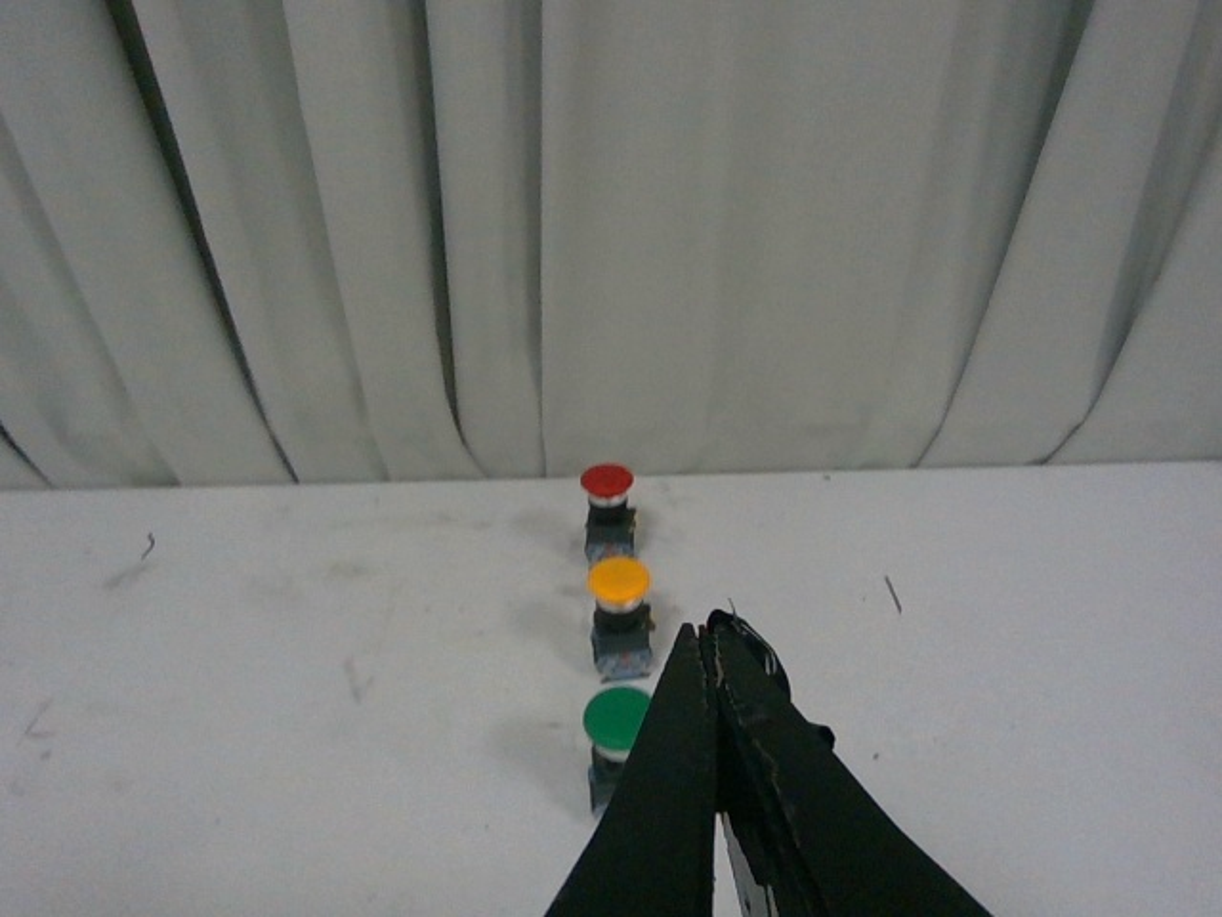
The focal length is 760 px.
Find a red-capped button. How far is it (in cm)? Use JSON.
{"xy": [604, 482], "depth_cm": 54.7}
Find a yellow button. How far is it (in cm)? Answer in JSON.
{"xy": [617, 581], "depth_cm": 45.0}
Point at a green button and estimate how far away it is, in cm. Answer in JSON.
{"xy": [613, 717], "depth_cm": 36.2}
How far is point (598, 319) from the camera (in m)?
0.58
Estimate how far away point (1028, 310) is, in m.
0.56
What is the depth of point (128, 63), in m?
0.49
